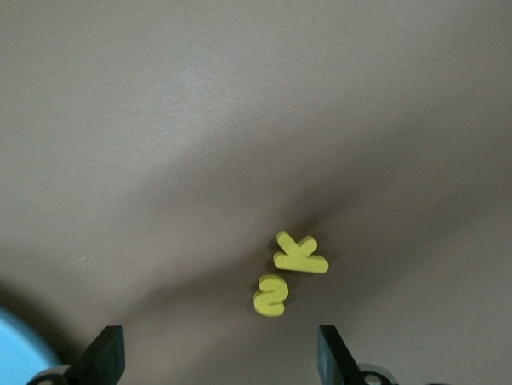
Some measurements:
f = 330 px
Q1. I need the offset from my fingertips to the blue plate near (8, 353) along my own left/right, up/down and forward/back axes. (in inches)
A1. Left: 5.4 inches / down: 1.3 inches / forward: 1.5 inches

